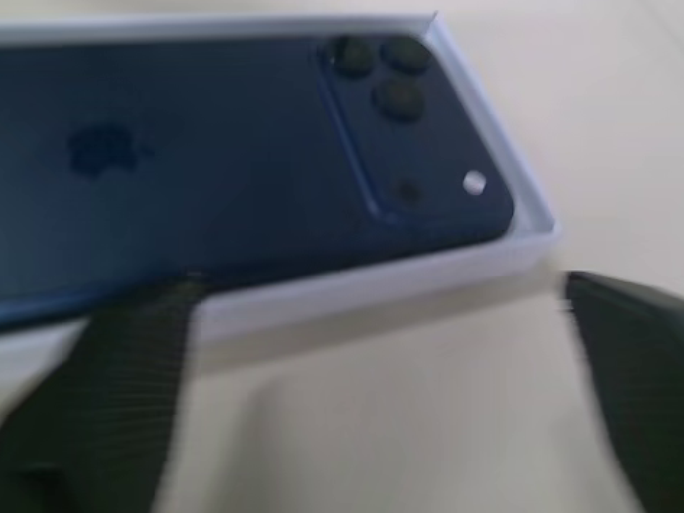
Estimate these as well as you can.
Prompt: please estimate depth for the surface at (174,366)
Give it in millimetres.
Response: It's 85 millimetres away.

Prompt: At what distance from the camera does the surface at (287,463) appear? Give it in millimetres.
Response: Roughly 113 millimetres.

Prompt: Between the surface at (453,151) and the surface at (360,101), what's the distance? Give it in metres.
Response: Just about 0.029 metres.

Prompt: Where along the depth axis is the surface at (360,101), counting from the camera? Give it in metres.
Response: It's about 0.158 metres away.

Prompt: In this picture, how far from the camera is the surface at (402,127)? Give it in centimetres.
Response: Roughly 15.6 centimetres from the viewpoint.

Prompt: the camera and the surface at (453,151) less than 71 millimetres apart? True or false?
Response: False

